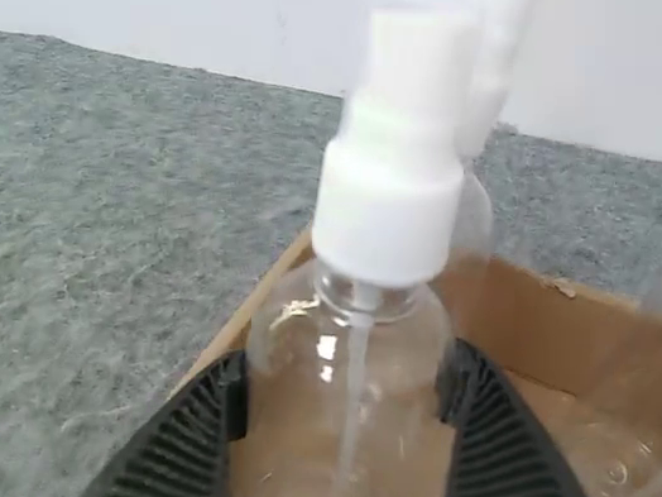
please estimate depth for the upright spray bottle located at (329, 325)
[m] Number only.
0.109
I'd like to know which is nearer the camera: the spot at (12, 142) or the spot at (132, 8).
spot at (12, 142)
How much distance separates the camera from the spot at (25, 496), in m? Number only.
0.179
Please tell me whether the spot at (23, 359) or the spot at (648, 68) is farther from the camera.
spot at (648, 68)
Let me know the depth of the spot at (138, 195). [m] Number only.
0.263
